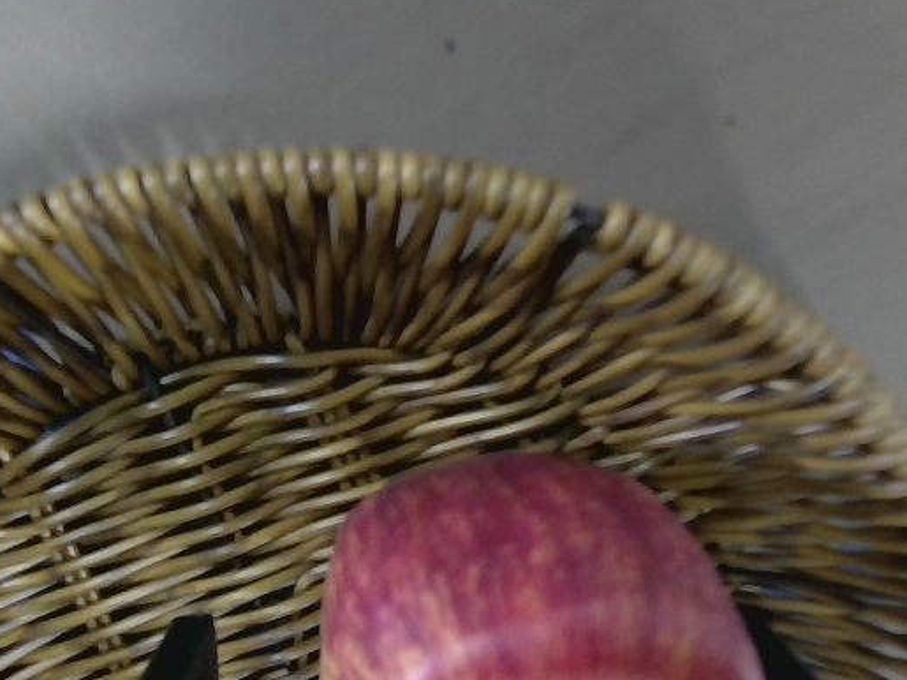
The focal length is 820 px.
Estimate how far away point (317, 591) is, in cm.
17.4
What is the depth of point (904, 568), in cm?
15.1
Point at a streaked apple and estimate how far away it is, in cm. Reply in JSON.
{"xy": [534, 636], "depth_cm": 11.1}
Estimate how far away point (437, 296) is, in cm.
14.8
